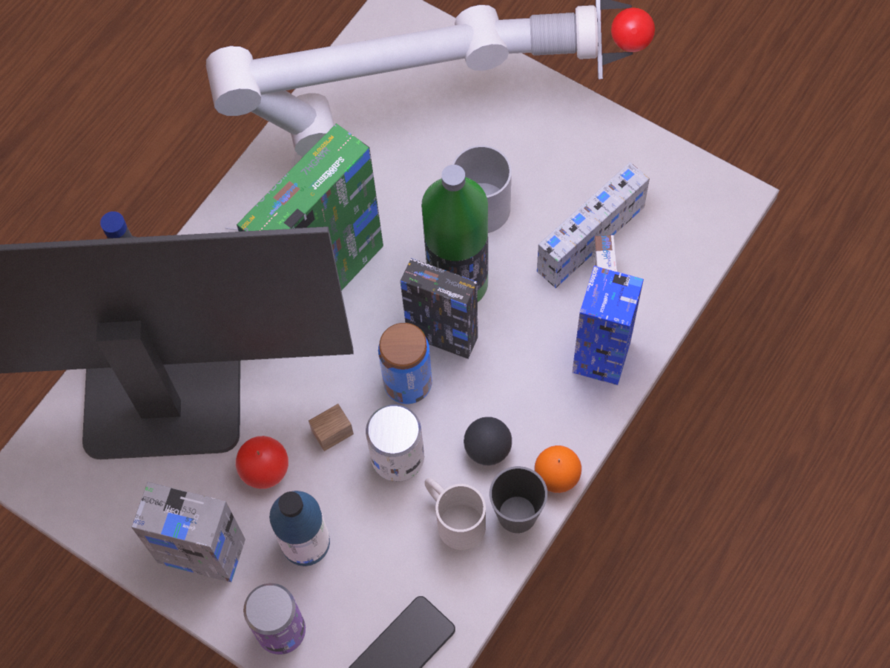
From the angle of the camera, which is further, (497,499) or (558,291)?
(558,291)

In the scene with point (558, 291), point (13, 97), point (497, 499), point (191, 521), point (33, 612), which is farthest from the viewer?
point (13, 97)

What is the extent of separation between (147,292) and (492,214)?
22.72 inches

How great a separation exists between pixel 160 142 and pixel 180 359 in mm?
1151

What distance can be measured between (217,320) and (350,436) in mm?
308

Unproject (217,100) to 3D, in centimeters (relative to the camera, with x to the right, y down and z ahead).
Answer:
(-30.0, -30.8, 201.8)

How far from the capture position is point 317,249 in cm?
175.9

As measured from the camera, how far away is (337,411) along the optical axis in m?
2.111

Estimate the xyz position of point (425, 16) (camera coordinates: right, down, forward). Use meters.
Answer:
(-0.031, -0.502, 2.422)

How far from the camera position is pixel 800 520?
2723 millimetres

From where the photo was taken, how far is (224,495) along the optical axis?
2.108 metres

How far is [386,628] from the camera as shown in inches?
79.52

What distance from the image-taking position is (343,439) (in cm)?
213.5

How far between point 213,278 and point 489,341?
0.511 m

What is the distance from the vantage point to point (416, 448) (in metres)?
2.028

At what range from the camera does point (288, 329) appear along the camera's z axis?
1.958m

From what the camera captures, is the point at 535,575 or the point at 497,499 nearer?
the point at 497,499

